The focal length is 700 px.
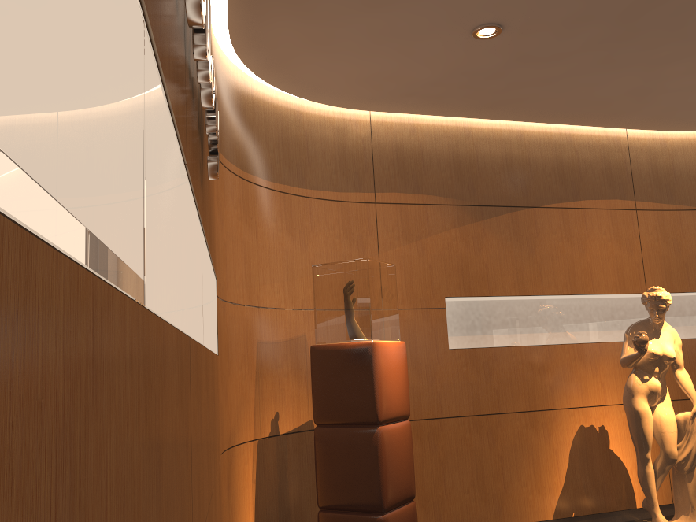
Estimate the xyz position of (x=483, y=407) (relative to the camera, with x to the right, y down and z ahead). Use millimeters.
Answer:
(1046, 1135, 5470)

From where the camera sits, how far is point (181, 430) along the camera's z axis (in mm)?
1314

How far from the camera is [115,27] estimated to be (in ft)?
2.34

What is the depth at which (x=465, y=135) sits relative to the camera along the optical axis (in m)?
5.81

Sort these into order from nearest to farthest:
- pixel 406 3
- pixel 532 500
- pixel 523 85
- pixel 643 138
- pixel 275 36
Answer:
pixel 406 3 → pixel 275 36 → pixel 523 85 → pixel 532 500 → pixel 643 138

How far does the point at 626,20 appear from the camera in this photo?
13.8ft

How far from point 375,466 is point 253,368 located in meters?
0.98

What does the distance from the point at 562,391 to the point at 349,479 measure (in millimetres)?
2394

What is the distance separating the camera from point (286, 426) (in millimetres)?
4663

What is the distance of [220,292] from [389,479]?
145 centimetres

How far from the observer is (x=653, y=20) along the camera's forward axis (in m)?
4.21

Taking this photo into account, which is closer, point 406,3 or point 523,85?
point 406,3

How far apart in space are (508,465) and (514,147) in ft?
8.51

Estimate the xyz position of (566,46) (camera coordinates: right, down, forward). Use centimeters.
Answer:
(140, -138, 450)

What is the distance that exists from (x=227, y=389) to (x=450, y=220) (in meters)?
2.48

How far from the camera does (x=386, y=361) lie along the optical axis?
4.21 m

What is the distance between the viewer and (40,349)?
0.40m

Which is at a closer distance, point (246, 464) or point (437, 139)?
point (246, 464)

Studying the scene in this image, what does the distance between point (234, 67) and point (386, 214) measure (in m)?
1.65

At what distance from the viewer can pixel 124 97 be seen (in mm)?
758

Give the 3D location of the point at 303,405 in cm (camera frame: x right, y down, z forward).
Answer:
(-31, 99, 482)

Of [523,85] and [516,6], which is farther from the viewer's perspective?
[523,85]

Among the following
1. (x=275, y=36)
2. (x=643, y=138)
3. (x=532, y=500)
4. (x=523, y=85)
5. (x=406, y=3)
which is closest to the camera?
(x=406, y=3)
